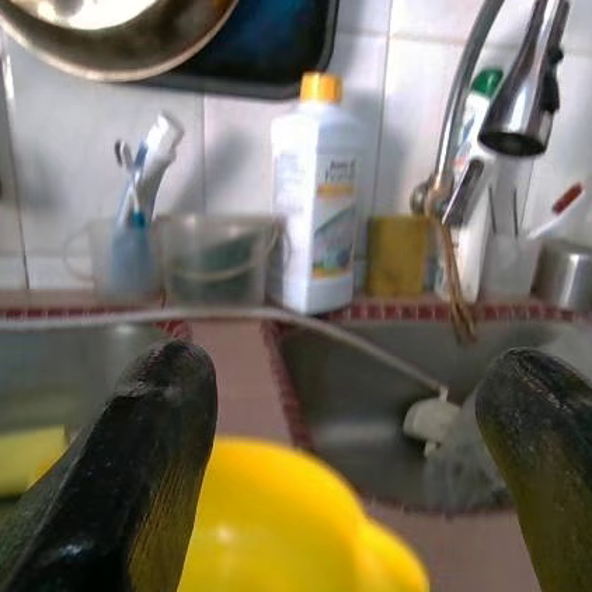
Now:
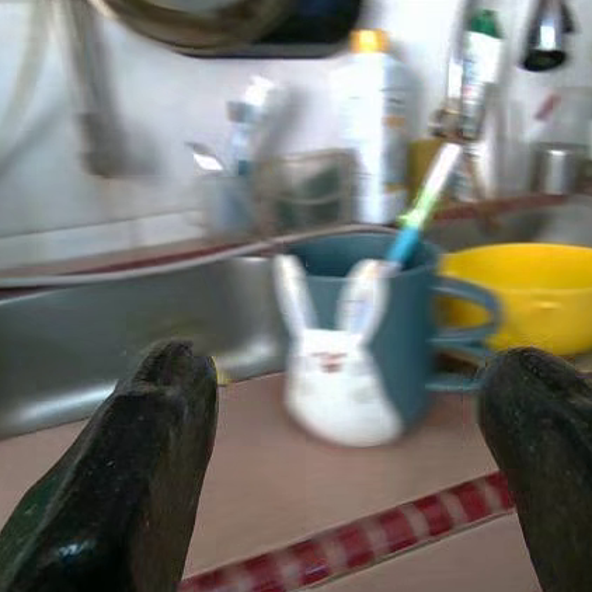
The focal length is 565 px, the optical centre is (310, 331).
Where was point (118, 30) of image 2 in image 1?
[12, 39]
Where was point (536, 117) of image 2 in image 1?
[554, 208]
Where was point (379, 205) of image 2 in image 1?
[306, 290]
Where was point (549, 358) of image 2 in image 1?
on the gripper
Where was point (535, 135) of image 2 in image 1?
[547, 230]
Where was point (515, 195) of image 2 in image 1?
[507, 301]
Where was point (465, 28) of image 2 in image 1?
[463, 88]
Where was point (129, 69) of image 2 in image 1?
[28, 85]
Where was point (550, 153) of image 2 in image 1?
[565, 256]
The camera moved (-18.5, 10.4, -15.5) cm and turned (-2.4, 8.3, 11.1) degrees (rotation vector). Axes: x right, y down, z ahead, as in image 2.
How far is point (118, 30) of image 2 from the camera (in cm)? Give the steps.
Same point in image 1: (12, 39)
Lens distortion: small
With the camera's turn undone = (12, 39) rotated by (2.4, -8.3, -11.1) degrees = (-173, 56)
Parallax in x = -173 - 118 = -291 px
Pixels from centre = -173 - 310 = -483 px
Depth = (focal length * move right - pixels from centre * move ahead) / parallax = (565 * (-18.5) - (-483) * (-15.5)) / (-291) = (-10452.5 - 7486.5) / (-291) = -17939 / (-291) = 61.6 cm
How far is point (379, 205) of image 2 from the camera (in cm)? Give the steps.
Same point in image 1: (306, 290)
Lens distortion: small
With the camera's turn undone = (306, 290) rotated by (2.4, -8.3, -11.1) degrees = (213, 275)
Parallax in x = 213 - 379 = -166 px
Pixels from centre = 213 - 310 = -97 px
Depth = (focal length * move right - pixels from centre * move ahead) / parallax = (565 * (-18.5) - (-97) * (-15.5)) / (-166) = (-10452.5 - 1503.5) / (-166) = -11956 / (-166) = 72.0 cm
